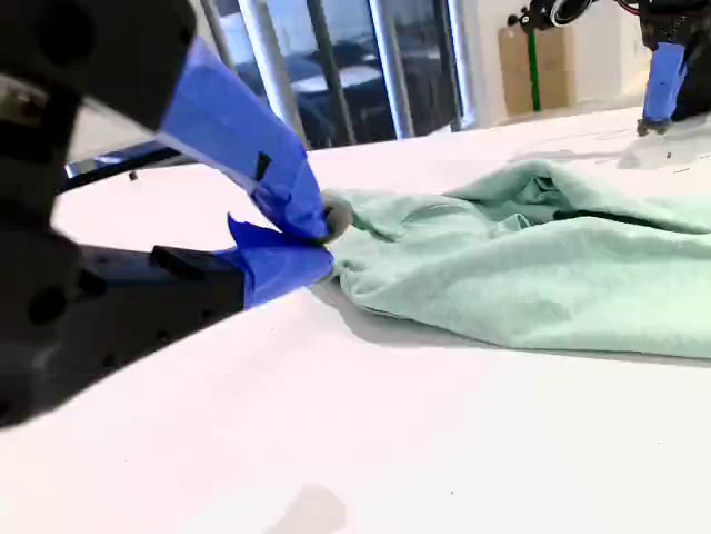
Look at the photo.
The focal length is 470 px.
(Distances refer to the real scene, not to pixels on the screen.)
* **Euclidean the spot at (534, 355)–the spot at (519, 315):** 1.8 cm
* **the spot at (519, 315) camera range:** 19.3 cm
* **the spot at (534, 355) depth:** 18.6 cm
